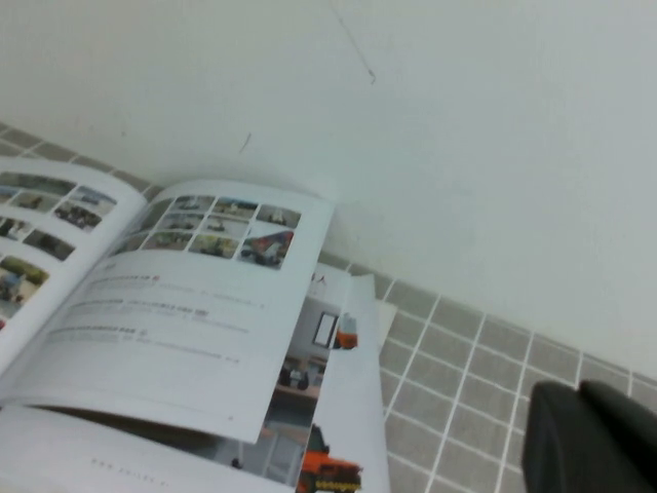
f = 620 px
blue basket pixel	can't see any blue basket
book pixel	176,298
